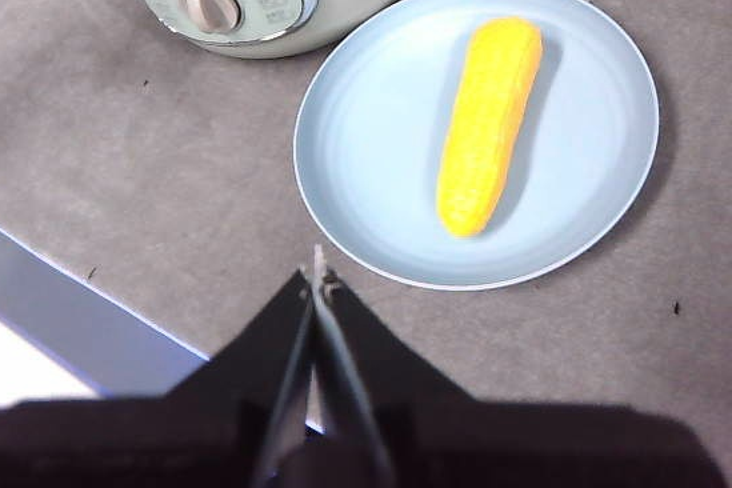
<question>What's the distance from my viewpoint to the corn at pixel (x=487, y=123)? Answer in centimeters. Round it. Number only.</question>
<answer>32</answer>
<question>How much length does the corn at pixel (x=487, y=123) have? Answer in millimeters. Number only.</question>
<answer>130</answer>
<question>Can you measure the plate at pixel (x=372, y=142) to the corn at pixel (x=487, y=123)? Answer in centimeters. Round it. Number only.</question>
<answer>8</answer>
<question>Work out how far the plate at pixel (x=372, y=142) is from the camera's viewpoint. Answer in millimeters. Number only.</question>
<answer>378</answer>
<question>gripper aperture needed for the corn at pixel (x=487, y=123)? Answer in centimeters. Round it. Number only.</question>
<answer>4</answer>
